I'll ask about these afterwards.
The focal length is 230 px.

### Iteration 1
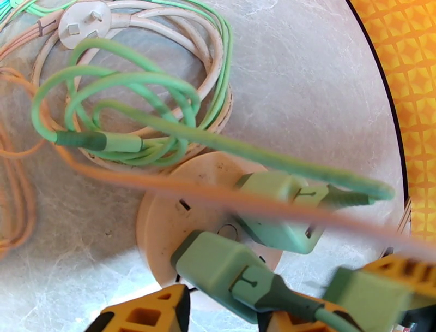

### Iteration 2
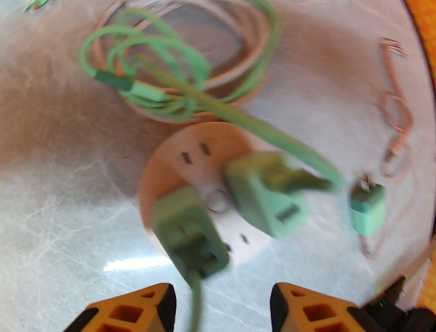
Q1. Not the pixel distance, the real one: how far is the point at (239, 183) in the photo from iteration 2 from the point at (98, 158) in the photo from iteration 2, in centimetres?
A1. 10.4 cm

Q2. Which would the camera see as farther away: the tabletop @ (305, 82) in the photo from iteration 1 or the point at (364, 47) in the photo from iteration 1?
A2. the point at (364, 47) in the photo from iteration 1

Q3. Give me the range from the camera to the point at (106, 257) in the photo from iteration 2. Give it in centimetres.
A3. 15.8 cm

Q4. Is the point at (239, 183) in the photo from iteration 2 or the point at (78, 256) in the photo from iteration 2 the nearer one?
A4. the point at (239, 183) in the photo from iteration 2

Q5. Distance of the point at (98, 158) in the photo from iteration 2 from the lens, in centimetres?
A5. 14.9 cm

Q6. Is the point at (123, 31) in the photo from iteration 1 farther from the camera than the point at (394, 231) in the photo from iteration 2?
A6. nope

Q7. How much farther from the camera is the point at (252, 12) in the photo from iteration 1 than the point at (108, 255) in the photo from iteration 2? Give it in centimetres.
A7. 3.0 cm

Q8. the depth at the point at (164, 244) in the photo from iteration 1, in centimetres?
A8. 11.2 cm

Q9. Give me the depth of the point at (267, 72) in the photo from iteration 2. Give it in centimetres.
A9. 17.6 cm

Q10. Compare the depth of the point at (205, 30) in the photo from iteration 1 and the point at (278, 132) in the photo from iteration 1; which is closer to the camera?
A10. the point at (205, 30) in the photo from iteration 1

